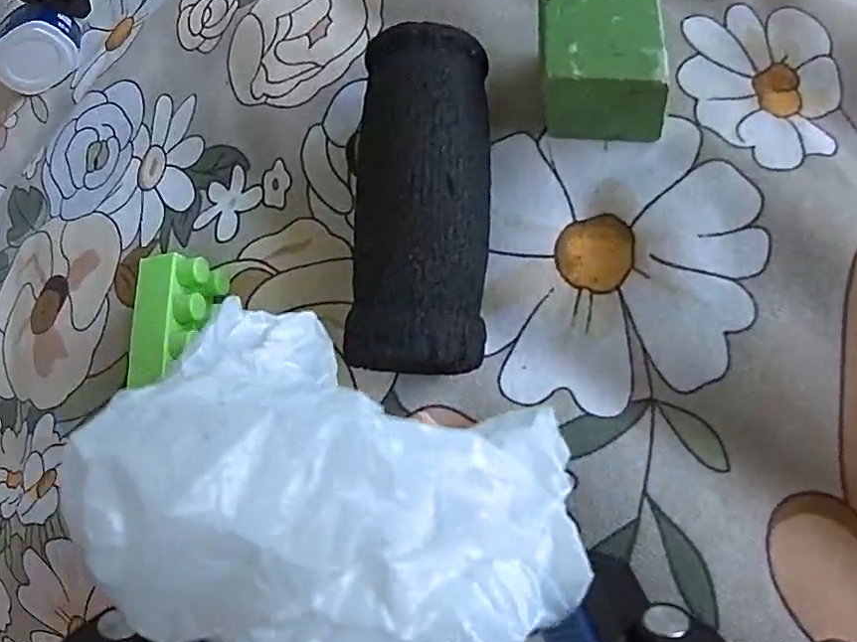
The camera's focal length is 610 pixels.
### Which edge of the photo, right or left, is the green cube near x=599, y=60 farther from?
left

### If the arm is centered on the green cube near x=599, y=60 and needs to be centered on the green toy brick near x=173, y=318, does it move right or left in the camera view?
left

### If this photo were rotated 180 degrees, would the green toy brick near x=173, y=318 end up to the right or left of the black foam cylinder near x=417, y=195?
right

